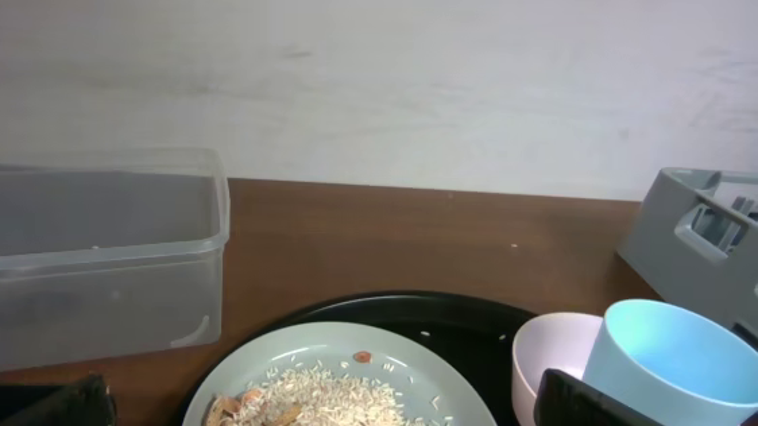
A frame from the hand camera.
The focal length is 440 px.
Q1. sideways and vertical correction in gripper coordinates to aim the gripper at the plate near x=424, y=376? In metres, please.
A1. right 0.069 and down 0.151

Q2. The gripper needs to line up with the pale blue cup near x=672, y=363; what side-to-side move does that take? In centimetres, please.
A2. right 22.1

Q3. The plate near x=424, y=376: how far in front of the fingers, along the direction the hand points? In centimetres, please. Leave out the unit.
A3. 16.7

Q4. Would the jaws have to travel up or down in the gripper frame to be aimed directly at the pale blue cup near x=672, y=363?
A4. down

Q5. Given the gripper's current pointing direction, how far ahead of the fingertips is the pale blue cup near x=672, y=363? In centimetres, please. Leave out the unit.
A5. 14.4

